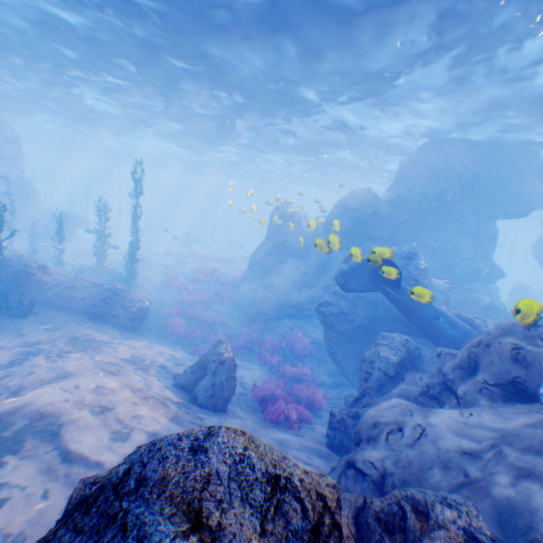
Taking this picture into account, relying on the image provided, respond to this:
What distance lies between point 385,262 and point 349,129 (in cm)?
1456

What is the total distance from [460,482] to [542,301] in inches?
1281

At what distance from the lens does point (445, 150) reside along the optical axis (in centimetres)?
1864

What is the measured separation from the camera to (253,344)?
16250 millimetres

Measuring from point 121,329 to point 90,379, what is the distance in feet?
22.9

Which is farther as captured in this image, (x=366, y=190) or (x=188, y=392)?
(x=366, y=190)

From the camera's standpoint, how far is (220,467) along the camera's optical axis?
1.36 metres

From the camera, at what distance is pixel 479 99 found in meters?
13.7

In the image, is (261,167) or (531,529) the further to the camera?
(261,167)

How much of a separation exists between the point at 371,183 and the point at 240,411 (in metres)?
36.1

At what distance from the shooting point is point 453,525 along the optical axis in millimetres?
2627

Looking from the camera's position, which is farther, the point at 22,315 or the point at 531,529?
the point at 22,315

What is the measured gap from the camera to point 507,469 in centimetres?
395

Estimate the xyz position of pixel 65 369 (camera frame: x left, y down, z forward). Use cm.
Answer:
(498, 237, 657)

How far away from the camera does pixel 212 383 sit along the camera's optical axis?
8.43 metres

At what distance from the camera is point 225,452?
1445 millimetres

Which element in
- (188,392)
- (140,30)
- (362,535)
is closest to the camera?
(362,535)

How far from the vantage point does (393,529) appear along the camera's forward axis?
2639mm

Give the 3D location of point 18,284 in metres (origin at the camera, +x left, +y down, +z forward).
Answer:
(11.25, 0.58, 12.06)

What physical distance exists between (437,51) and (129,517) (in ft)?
51.1

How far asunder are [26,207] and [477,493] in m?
37.2

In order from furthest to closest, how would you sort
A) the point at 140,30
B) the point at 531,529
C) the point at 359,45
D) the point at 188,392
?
the point at 140,30, the point at 359,45, the point at 188,392, the point at 531,529

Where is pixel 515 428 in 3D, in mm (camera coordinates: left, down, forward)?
(-3860, 2491, 4297)
